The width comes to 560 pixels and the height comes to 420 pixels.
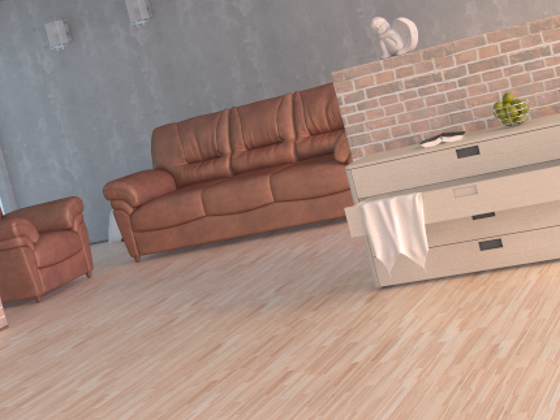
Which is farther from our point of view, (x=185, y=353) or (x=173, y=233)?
(x=173, y=233)

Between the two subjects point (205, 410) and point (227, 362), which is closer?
point (205, 410)

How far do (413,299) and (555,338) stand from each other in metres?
1.19

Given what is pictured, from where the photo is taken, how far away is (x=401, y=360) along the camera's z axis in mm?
4236

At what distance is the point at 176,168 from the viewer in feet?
30.3

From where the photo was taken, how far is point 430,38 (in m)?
9.39

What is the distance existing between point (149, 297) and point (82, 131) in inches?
160

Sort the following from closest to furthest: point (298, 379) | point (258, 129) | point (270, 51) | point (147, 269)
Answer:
point (298, 379)
point (147, 269)
point (258, 129)
point (270, 51)

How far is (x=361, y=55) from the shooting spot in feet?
31.6

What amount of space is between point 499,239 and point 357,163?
2.45ft

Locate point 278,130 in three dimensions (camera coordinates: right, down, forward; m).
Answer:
(-0.02, -0.61, 8.89)

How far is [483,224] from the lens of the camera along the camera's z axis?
209 inches

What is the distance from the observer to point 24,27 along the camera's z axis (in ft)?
35.3

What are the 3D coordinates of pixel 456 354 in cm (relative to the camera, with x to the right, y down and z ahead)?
(62, 51, 415)

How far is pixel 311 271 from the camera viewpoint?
6.54 m

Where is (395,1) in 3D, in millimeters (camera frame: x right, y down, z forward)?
(932, -1695, 9429)

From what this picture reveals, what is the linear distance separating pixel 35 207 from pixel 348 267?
10.5 ft

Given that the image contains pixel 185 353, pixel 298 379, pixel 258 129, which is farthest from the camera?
pixel 258 129

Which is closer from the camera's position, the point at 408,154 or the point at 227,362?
the point at 227,362

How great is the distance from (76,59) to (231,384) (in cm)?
671

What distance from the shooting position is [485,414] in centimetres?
345

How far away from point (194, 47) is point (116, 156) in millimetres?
1323

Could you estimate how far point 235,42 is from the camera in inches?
394
